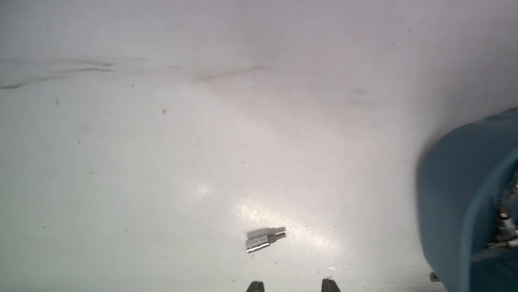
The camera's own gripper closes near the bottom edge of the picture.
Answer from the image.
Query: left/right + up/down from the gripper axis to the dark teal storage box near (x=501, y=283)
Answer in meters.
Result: right by 0.213, down by 0.086
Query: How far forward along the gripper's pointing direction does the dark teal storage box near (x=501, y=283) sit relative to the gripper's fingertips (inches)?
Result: 2.5
